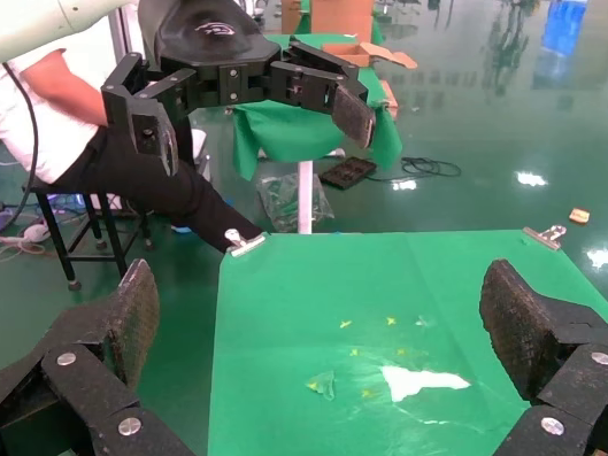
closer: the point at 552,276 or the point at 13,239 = point at 552,276
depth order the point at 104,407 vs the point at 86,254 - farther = point at 86,254
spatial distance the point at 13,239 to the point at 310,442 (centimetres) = 182.0
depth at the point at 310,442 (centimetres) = 57.1
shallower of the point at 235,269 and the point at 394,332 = point at 394,332
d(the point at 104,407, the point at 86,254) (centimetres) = 202.0
